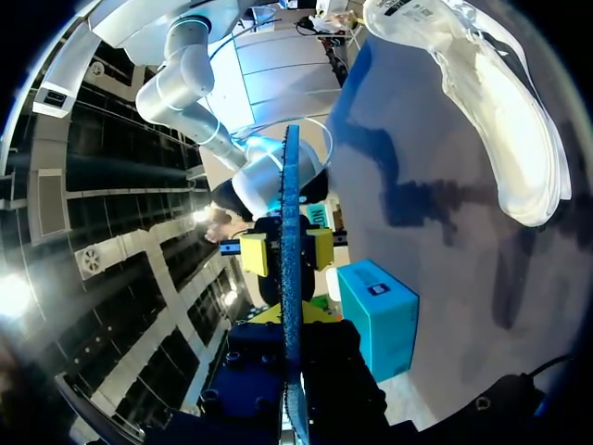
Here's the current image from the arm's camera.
larger camera distance the spot at (196,244) or the spot at (376,136):
spot at (196,244)
the spot at (290,271) observed depth (cm):
8
depth at the spot at (235,277) (cm):
714
depth reading for the spot at (379,153) (cm):
46
